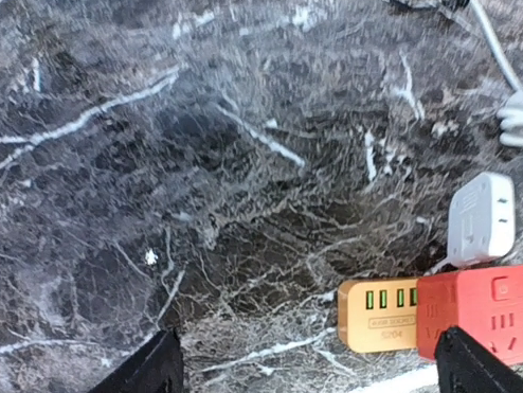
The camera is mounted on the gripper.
(1) which object is farther from the fingertips, the white adapter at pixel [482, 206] or the red cube socket? choose one please.
[a] the red cube socket
[b] the white adapter
Solution: [b] the white adapter
(2) From the viewpoint of the camera, is the orange USB power strip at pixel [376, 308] to the right or left of the white adapter?
[a] right
[b] left
Solution: [b] left
(3) On screen, is the white adapter positioned down or up compared with the orange USB power strip?
[a] up
[b] down
Solution: [a] up
